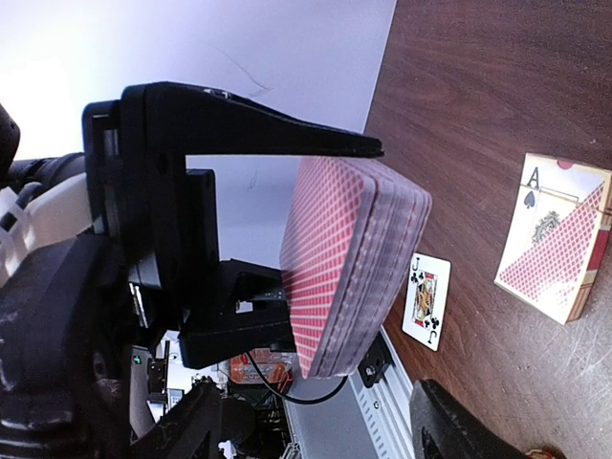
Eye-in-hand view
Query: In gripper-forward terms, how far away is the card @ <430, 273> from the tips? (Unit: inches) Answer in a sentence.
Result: Looking down the gripper's axis, the fingertips are behind the card @ <430, 273> by 7.7 in.
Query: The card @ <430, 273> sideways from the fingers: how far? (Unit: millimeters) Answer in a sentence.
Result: Lining my fingers up with the card @ <430, 273> takes a sideways move of 115 mm to the right.
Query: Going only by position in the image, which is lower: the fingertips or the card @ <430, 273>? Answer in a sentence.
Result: In the image, the fingertips appear lower than the card @ <430, 273>.
